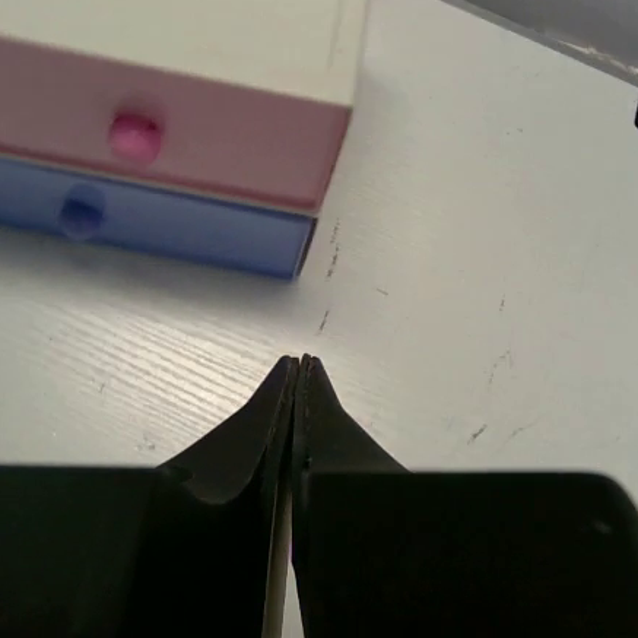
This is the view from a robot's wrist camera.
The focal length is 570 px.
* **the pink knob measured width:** 1.8 centimeters
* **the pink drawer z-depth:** 20.2 centimeters
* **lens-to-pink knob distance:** 20.1 centimeters
